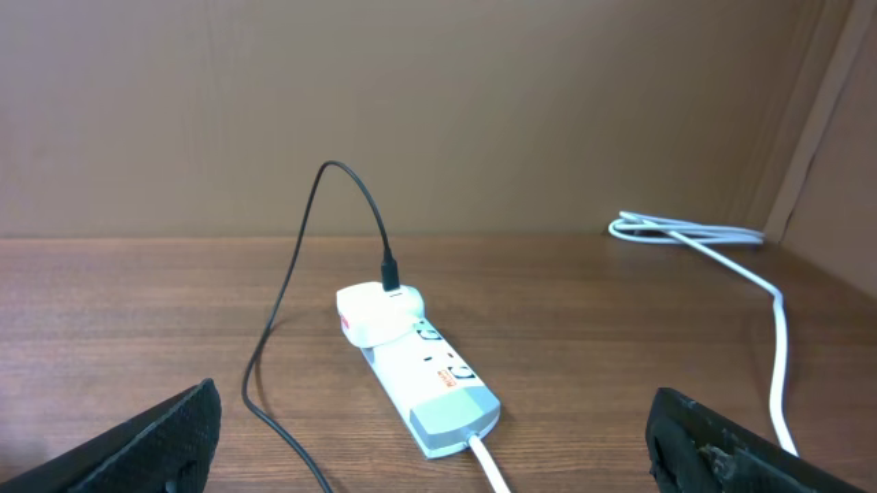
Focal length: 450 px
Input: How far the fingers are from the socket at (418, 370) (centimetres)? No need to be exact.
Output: About 26 centimeters.
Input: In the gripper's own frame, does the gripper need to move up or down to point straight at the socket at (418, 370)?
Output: Down.
